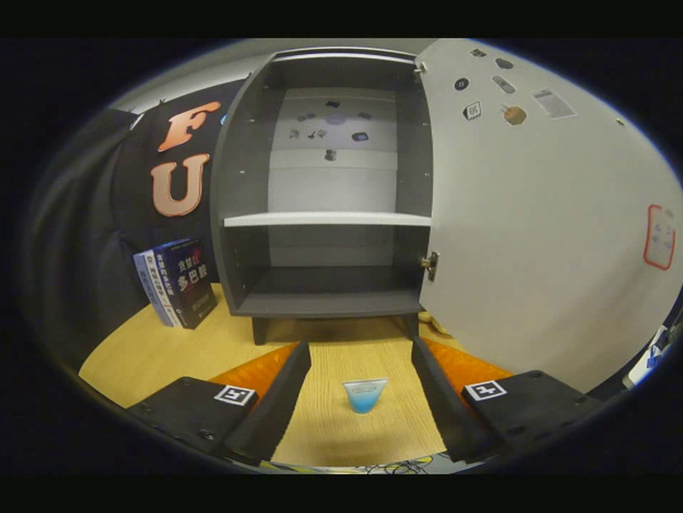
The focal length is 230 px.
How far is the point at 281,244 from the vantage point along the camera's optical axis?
26.76 inches

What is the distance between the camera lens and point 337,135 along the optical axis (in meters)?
0.610

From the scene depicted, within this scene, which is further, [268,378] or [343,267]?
[343,267]

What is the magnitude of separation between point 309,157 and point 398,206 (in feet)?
0.993

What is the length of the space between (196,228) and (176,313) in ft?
1.587

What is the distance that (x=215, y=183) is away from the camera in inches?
12.75

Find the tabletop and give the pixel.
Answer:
[353, 427]

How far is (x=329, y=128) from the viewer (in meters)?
0.601

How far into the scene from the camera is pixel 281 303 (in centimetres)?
44.4

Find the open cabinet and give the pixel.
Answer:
(325, 286)

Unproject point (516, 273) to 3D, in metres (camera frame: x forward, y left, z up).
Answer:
(0.197, -0.185, -0.018)

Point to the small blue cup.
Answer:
(365, 395)

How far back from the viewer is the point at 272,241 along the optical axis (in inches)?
26.55

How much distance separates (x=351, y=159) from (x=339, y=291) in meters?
0.431

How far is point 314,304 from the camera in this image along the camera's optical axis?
1.469 feet

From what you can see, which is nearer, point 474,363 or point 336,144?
point 474,363

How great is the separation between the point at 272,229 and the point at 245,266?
9.12 inches

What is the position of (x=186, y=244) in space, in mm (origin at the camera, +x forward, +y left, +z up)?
(499, 397, 38)

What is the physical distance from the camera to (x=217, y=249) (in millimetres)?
346

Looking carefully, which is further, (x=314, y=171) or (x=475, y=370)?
(x=314, y=171)
